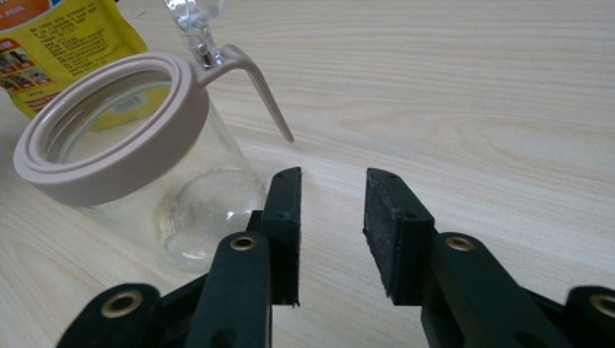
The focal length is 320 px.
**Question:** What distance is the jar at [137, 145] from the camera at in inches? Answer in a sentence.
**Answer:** Its depth is about 4.3 inches.

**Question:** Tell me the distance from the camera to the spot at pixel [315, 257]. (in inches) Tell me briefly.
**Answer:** Estimated at 6.7 inches.

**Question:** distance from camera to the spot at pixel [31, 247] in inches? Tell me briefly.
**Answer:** 8.9 inches from the camera.

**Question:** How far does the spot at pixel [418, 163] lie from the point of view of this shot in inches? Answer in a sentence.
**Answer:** I'd say 7.5 inches.

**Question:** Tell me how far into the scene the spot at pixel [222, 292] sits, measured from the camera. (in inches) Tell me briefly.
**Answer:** 2.2 inches.

